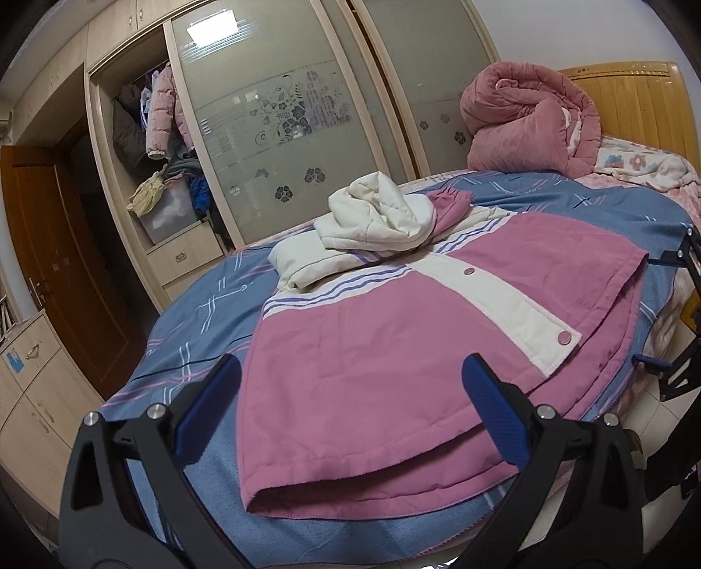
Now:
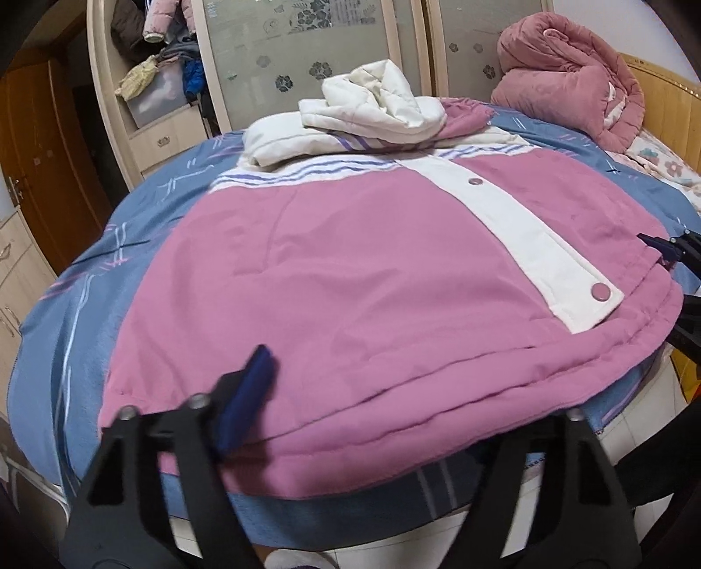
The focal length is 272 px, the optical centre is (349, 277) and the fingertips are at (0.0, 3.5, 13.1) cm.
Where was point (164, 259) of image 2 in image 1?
[257, 374]
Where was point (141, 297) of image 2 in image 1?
[253, 404]
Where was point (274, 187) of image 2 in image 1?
[318, 306]
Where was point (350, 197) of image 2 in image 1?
[382, 306]
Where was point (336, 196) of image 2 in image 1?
[372, 307]
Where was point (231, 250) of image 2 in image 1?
[310, 360]
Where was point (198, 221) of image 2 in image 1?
[271, 342]
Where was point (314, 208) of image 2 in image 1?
[359, 321]
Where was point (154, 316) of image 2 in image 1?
[270, 414]
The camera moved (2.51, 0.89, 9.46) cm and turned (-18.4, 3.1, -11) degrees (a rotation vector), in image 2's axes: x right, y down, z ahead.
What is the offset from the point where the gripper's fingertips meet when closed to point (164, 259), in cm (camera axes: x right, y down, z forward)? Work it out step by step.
Match in image 1: (257, 374)
Lens distortion: too large to triangulate
Estimated depth: about 18.2 cm
Right of the camera: about -15.1 cm
Down from the camera: about -1.5 cm
Offset = (right, down, depth) - fingertips = (-15.1, -1.5, 18.2) - (0.0, 3.5, 13.1) = (-15.1, -5.0, 5.1) cm
Between the fingers? no
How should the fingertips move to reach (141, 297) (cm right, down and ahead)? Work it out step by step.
Match in image 1: (253, 404)
Lens distortion: too large to triangulate
Estimated depth: about 14.9 cm
Right of the camera: about -14.7 cm
Down from the camera: about 1.4 cm
Offset = (right, down, depth) - fingertips = (-14.7, 1.4, 14.9) - (0.0, 3.5, 13.1) = (-14.7, -2.1, 1.8) cm
Between the fingers? no
